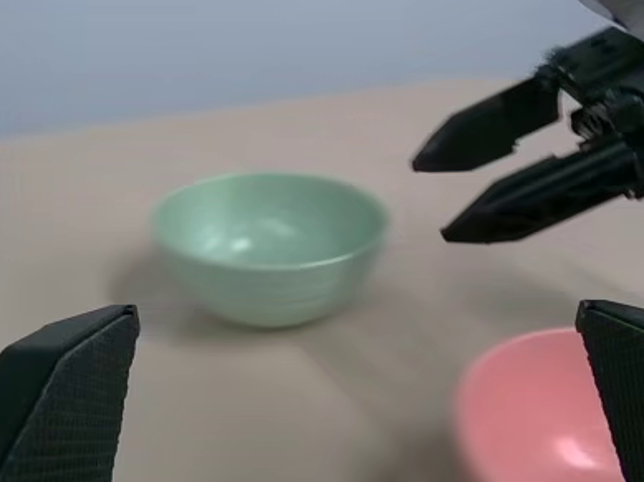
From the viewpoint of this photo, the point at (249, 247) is 43.3 centimeters away.
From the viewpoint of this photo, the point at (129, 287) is 40.0 centimeters away.
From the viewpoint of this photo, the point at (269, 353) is 34.8 centimeters away.
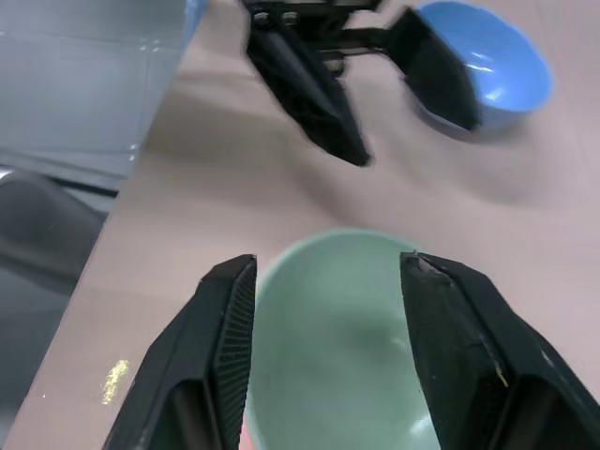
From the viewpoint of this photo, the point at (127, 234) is 23.5 centimeters away.
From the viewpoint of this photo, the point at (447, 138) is 33.8 centimeters away.
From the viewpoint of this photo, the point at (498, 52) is 35.6 centimeters away.
